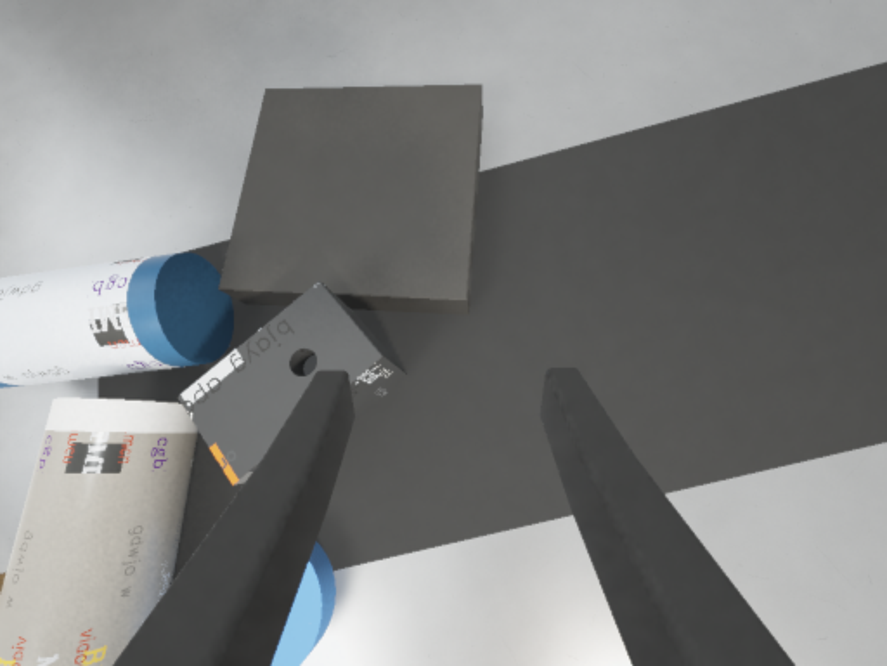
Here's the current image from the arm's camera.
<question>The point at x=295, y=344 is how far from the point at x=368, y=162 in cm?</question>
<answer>roughly 12.9cm</answer>
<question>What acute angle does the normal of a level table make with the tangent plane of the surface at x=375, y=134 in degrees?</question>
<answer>roughly 90°</answer>
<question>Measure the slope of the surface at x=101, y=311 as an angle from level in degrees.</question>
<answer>roughly 14°</answer>
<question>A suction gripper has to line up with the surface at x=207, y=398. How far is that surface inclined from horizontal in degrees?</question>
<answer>roughly 0°</answer>
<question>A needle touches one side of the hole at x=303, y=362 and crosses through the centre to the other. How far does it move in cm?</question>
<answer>roughly 1.4cm</answer>
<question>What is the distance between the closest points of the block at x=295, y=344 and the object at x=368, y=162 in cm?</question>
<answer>roughly 0.4cm</answer>
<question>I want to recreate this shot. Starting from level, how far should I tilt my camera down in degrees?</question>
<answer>roughly 74°</answer>
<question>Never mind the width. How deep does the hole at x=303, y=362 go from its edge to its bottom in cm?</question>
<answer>roughly 1.5cm</answer>
